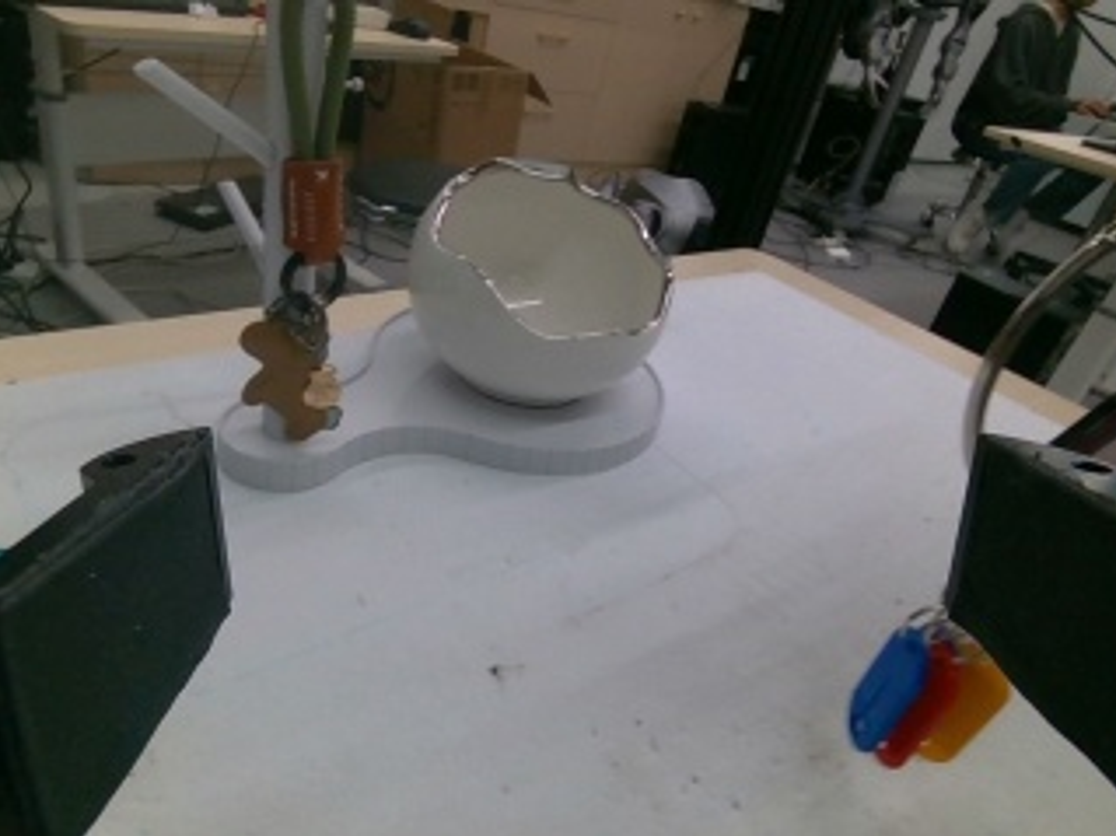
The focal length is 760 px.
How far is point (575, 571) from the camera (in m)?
0.32
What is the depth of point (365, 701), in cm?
24.9
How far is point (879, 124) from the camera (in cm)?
328.8
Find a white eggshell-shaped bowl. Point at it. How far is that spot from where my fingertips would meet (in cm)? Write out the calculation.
Where the fingertips would meet: at (576, 469), depth ≈ 11.4 cm
White eggshell-shaped bowl: at (540, 271), depth ≈ 44.2 cm
Ahead = object depth - fingertip depth = 44.2 - 11.4 = 32.8 cm
Right of the fingertips ≈ 0.7 cm
Down from the fingertips ≈ -9.4 cm
Straight-line distance = √(ahead² + right² + down²) = √(32.8² + 0.7² + (-9.4)²) = 34.1 cm
